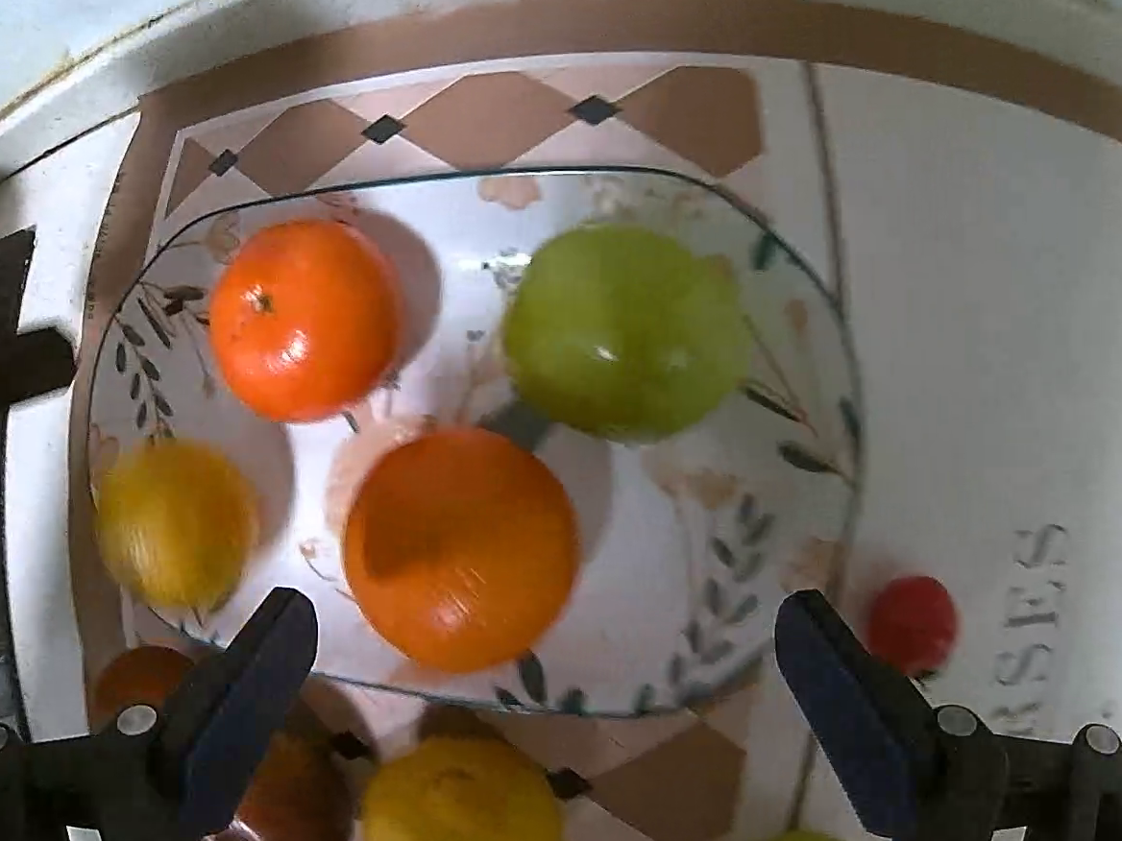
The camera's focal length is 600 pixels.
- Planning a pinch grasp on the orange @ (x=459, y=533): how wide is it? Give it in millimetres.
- 57 millimetres
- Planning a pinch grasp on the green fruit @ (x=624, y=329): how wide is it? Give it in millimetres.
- 58 millimetres
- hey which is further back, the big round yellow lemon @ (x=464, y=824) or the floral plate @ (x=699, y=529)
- the floral plate
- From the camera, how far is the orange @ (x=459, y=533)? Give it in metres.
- 0.132 metres
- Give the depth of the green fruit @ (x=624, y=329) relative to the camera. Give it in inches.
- 5.1 inches
